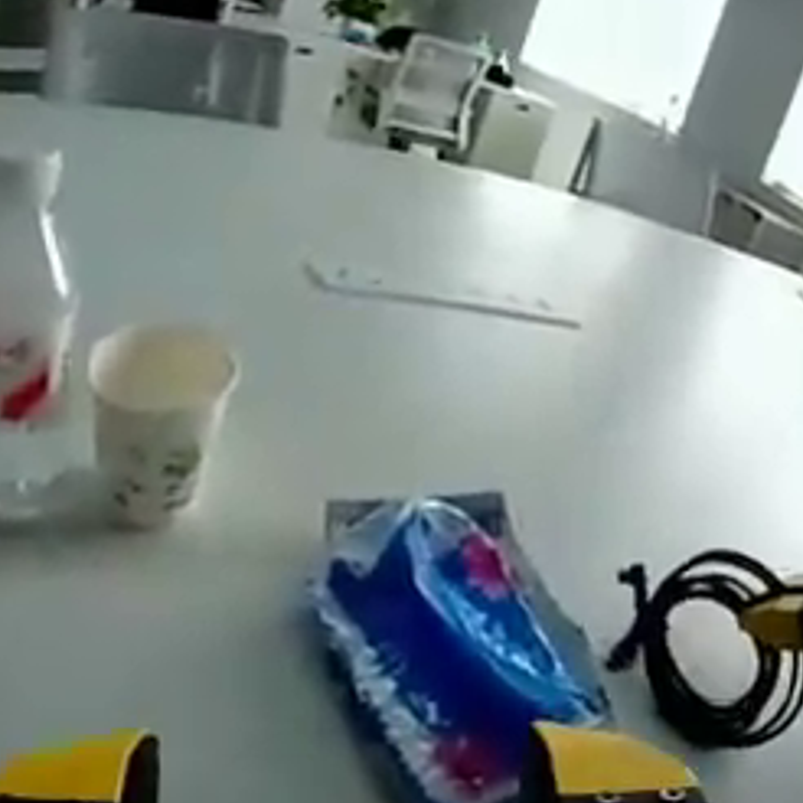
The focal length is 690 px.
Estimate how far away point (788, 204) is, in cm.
232.4
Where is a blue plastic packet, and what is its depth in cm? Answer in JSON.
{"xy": [455, 651], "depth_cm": 27.3}
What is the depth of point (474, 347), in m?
0.584
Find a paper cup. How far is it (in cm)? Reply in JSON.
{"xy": [158, 377], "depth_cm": 33.2}
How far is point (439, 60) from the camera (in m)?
3.033
